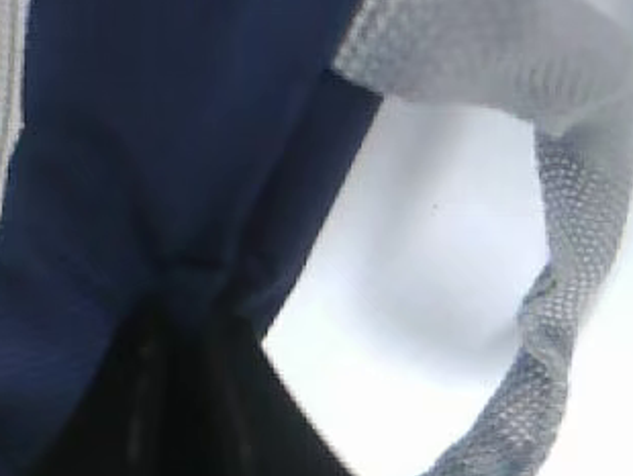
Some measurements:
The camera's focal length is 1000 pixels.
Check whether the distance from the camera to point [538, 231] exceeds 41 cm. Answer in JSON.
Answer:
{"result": false}
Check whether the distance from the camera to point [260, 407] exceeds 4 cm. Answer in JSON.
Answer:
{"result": true}
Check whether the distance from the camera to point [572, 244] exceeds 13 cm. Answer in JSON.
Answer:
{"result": true}
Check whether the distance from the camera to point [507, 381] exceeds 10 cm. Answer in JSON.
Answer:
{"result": true}
